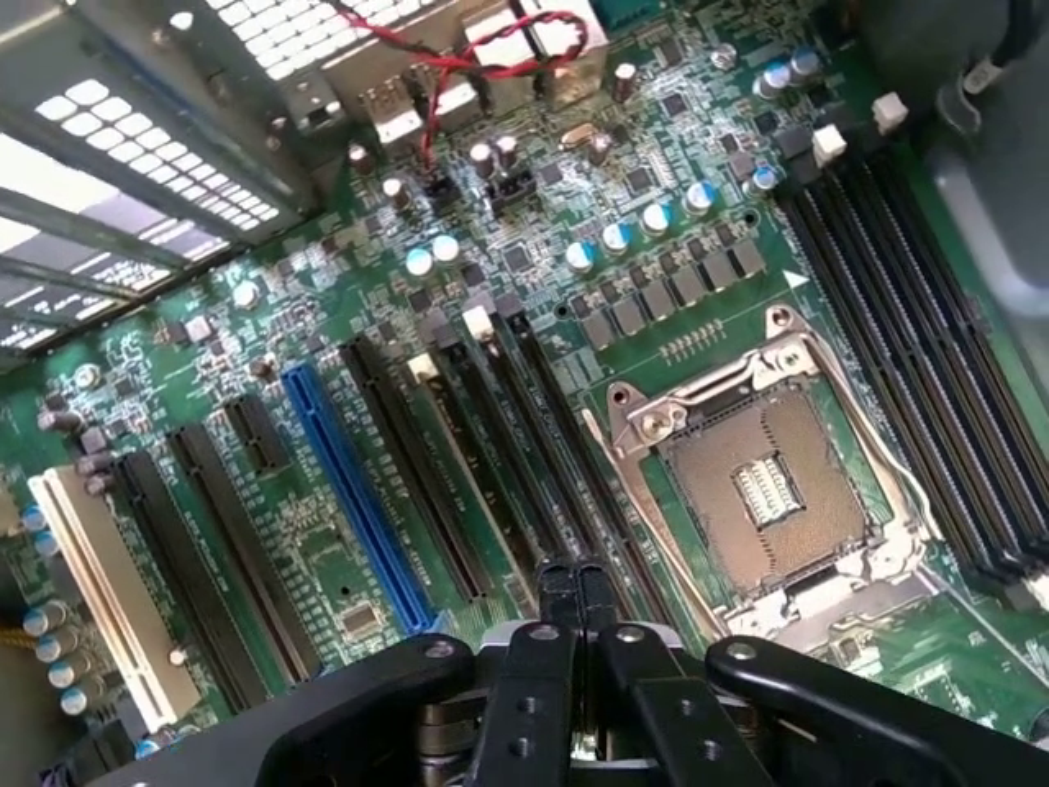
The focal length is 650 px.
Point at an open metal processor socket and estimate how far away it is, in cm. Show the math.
Pixel: (762, 494)
Edge pixels: (706, 372), (844, 616)
Apparent span = sqrt((844 - 706)**2 + (616 - 372)**2) = 280 px
True span ~ 8.4 cm
Distance from the camera = focal length * true span / apparent span = 650 * 8.4 / 280 = 19.5 cm
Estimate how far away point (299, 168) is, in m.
0.20
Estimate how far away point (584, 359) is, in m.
0.20
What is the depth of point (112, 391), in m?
0.21
